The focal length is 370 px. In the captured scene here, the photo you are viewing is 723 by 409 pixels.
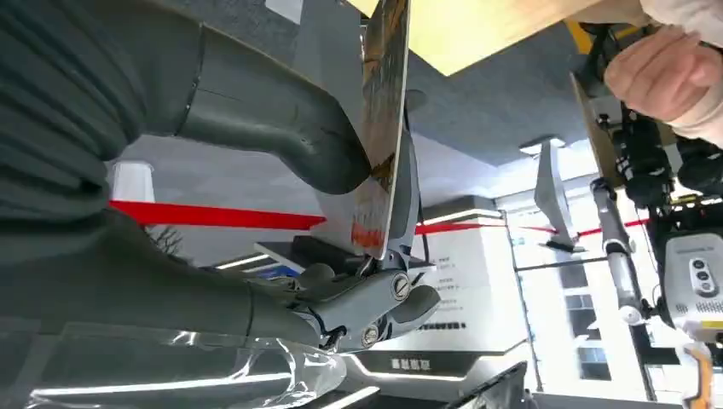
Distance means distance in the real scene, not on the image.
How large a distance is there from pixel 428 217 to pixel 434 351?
1.868m

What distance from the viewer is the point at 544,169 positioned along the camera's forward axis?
10.343 ft

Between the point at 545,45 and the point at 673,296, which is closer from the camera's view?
the point at 673,296

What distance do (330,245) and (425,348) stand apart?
15.393 feet

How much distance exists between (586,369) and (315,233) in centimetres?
531.4

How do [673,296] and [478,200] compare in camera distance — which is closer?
[673,296]

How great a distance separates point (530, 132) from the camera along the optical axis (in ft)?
9.957

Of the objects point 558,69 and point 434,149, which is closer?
point 558,69

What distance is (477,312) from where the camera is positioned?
4.799m

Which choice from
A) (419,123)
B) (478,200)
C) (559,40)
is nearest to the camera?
(559,40)

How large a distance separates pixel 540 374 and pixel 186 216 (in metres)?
5.716

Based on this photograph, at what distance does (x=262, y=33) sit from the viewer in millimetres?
1463

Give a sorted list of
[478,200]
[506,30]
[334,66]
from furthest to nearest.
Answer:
[478,200], [334,66], [506,30]

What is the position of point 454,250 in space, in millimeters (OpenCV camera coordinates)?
(1262, 594, 5076)

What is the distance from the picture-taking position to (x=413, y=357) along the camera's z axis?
5.319m

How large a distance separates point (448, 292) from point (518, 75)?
11.612ft

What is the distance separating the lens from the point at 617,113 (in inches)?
63.98

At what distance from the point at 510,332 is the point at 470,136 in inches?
124.24

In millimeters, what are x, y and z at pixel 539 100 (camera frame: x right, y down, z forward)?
(1208, -724, 2503)

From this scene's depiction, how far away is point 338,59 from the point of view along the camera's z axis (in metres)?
1.202

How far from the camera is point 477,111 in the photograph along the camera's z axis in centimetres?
250.2

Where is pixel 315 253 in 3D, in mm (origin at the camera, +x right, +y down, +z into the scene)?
(-126, 127, 1007)

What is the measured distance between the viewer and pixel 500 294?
16.021 ft
